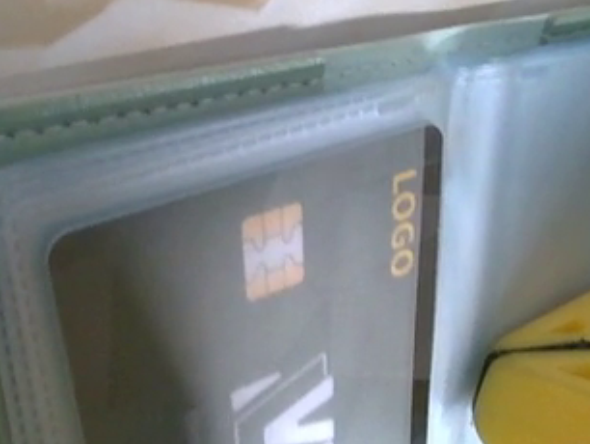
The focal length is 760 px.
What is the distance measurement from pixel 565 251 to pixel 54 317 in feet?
0.309

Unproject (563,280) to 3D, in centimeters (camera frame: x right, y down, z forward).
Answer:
(4.8, 1.1, 14.2)

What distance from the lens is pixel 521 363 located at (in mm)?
123

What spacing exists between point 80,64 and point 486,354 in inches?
3.41

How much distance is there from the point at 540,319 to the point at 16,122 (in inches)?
3.77

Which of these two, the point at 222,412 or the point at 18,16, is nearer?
the point at 18,16

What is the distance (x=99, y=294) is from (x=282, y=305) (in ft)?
0.088

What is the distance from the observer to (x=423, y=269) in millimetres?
118

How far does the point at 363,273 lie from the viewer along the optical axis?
4.33 inches

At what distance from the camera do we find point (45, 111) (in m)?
0.078

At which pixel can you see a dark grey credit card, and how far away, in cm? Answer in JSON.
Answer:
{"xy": [268, 348], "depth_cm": 10.2}

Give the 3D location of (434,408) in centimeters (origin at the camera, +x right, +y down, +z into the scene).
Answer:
(2.3, 3.1, 13.0)

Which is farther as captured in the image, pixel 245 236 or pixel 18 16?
pixel 245 236

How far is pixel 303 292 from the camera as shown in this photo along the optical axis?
0.341ft

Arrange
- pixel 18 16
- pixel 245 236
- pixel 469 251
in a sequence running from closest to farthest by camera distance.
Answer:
1. pixel 18 16
2. pixel 245 236
3. pixel 469 251

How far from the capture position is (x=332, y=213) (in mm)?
103

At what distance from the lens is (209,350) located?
96 mm

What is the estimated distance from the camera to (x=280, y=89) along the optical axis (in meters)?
0.094
